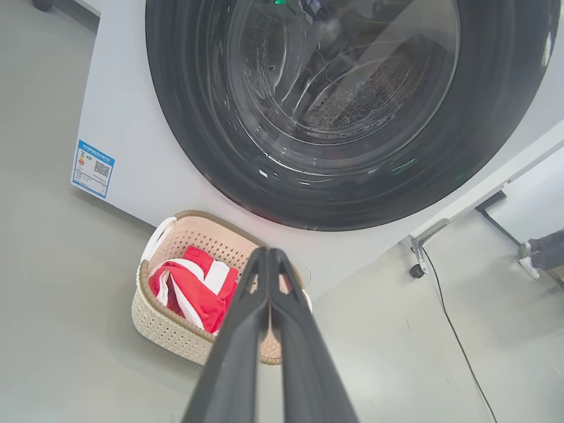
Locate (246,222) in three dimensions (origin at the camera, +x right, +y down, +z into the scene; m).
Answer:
(-0.066, 0.021, 0.535)

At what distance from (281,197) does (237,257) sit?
0.590ft

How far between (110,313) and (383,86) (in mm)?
518

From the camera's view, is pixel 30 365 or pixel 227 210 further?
pixel 227 210

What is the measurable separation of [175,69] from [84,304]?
35.7 cm

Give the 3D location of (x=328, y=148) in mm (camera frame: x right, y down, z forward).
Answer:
(71, -96, 453)

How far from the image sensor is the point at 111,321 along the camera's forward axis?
0.414 meters

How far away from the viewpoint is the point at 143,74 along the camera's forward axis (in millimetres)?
395

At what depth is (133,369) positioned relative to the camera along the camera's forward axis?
1.320ft

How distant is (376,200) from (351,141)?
0.098 metres

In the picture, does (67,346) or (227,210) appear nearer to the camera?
(67,346)

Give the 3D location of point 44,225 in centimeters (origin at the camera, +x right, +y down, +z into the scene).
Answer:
(-35.8, 2.1, 40.6)

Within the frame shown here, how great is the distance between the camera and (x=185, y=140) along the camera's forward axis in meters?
0.422

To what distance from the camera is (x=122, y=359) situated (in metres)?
0.399

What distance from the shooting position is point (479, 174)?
427 millimetres

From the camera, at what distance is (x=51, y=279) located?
380 millimetres

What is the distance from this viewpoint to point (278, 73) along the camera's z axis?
1.346 ft

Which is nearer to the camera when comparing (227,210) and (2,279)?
(2,279)

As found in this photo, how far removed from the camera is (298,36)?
0.385 m

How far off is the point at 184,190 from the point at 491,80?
45.9cm

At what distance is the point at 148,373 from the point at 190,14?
496mm
